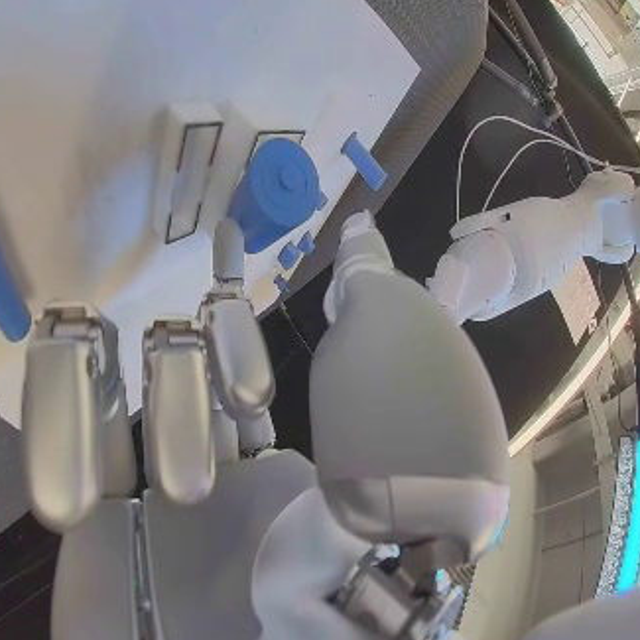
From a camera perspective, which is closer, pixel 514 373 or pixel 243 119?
pixel 243 119

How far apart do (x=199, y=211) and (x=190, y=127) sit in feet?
0.145

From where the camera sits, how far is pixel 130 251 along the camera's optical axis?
11.0 cm

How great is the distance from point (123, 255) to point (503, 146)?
2.703 feet

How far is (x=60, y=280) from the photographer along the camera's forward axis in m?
0.080

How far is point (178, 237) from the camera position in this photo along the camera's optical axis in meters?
0.118

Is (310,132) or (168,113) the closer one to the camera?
(168,113)

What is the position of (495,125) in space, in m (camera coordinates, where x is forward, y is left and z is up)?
(0.552, -0.478, 0.394)

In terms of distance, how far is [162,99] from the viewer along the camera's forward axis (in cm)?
7.1

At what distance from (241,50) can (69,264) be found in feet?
0.342

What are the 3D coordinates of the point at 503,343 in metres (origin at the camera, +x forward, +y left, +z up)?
(0.955, -0.743, -0.085)

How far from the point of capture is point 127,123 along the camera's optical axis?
0.066 meters

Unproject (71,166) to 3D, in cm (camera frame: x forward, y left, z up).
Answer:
(5.7, 8.2, 4.1)

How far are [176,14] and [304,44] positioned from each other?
72 mm

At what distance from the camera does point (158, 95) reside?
6.9cm

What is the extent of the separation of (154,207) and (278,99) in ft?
0.259

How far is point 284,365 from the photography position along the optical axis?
109.1cm

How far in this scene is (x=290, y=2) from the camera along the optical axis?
3.16 inches

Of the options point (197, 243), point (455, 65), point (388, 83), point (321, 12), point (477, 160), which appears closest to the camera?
point (321, 12)

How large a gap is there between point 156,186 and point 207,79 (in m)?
0.044

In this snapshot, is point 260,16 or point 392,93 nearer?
point 260,16

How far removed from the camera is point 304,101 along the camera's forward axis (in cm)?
13.8

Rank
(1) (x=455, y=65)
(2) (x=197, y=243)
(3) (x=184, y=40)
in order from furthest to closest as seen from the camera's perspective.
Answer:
(1) (x=455, y=65)
(2) (x=197, y=243)
(3) (x=184, y=40)
